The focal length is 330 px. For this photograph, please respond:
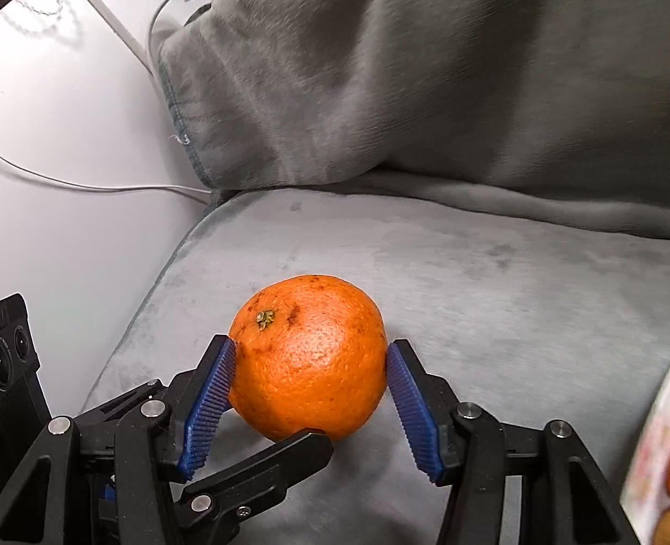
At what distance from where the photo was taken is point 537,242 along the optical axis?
0.592ft

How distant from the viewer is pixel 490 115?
0.549 ft

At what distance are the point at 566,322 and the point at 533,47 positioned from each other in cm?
14.3

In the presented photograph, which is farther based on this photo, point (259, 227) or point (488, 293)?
point (259, 227)

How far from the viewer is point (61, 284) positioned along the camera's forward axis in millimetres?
271

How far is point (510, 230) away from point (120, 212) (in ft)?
1.24

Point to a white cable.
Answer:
(36,175)

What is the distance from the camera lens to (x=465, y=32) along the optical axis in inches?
4.73

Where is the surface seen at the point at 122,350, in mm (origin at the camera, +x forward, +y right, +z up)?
(315, -239, -92)

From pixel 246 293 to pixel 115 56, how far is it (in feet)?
1.02

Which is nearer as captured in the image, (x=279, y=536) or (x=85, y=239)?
(x=279, y=536)

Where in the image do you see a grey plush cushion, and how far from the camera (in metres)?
[494, 297], 0.178 metres

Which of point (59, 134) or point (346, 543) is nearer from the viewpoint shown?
point (346, 543)

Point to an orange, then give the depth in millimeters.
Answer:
[309, 356], 112 millimeters

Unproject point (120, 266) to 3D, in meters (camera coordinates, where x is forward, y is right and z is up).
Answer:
(0.326, -0.246, 0.006)

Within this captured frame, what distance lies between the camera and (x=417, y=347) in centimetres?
18.5

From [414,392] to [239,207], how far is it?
0.31 metres

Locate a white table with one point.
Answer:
(7, 242)

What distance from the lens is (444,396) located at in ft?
0.28

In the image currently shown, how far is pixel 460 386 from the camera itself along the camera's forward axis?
160 mm

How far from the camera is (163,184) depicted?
0.35 meters
